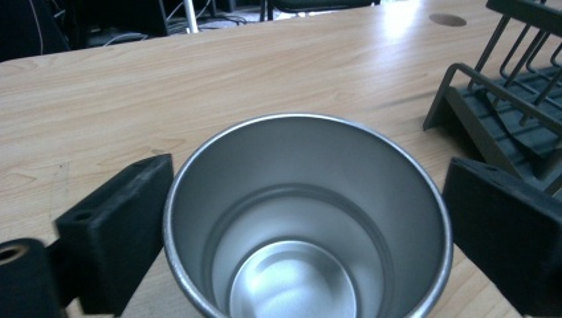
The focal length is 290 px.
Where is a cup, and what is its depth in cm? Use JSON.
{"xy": [308, 219], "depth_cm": 11.6}
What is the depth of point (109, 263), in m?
0.06
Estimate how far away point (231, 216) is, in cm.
10.2
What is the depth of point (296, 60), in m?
0.31
